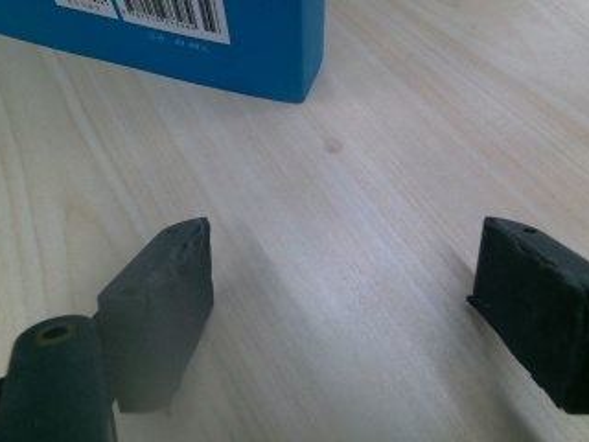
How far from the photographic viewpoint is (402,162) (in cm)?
12.6

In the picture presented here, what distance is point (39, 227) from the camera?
122 mm

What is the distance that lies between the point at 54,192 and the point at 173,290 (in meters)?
0.081

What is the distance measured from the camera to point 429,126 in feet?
0.439

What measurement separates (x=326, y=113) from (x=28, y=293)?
10.5 centimetres

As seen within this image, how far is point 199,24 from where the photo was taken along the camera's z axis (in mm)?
125

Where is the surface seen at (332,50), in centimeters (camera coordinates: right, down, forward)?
(1.5, -6.6, 15.5)

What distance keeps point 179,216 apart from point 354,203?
2.07 inches

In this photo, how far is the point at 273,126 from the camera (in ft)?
0.450

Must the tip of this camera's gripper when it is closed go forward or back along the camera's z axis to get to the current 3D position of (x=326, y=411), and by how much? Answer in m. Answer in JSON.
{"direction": "back", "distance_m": 0.020}

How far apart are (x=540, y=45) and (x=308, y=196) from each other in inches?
4.50

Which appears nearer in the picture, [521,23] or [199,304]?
[199,304]

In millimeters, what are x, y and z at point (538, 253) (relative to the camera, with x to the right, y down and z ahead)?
(44, 6, 71)

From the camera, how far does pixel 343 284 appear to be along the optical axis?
0.353ft

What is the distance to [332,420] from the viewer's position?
0.300ft

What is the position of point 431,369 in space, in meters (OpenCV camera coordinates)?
(0.033, 0.036, 0.096)

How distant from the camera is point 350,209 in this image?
119mm

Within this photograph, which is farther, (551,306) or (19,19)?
(19,19)

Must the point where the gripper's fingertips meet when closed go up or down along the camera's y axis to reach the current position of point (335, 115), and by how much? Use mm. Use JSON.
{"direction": "up", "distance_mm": 43}

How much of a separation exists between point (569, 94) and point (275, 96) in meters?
0.105

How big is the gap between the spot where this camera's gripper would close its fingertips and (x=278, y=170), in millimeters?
33

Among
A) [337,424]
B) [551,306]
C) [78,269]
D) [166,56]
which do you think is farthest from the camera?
[166,56]

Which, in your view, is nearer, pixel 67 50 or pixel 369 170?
pixel 369 170

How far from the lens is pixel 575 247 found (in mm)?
109

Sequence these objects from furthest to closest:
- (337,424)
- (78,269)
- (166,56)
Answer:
(166,56), (78,269), (337,424)

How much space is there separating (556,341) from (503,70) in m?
0.115

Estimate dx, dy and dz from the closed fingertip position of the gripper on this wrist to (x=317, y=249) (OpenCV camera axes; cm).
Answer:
(-0.6, 0.2, 0.1)
